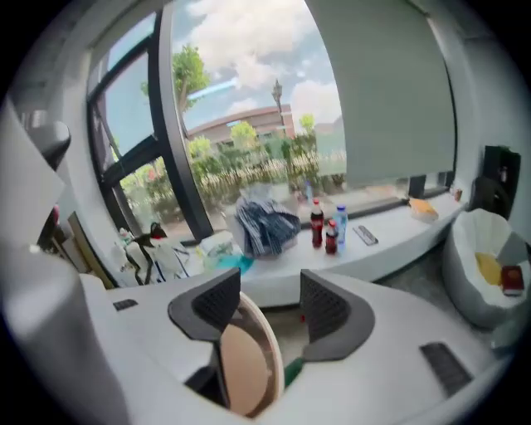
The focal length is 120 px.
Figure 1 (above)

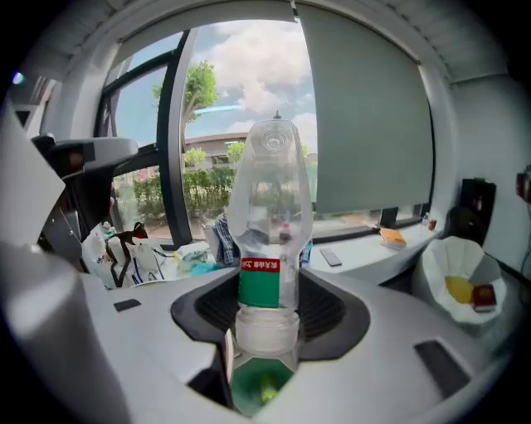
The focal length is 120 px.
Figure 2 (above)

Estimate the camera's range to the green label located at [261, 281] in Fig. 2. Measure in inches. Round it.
3
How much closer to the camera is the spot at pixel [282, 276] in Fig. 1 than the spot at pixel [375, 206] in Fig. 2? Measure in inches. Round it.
9
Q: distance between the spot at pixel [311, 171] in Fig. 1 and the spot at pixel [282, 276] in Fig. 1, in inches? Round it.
22
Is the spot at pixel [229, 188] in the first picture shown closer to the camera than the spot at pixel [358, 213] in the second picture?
Yep.
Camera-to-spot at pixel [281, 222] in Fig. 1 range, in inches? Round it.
20
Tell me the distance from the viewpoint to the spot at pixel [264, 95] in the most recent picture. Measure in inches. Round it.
22
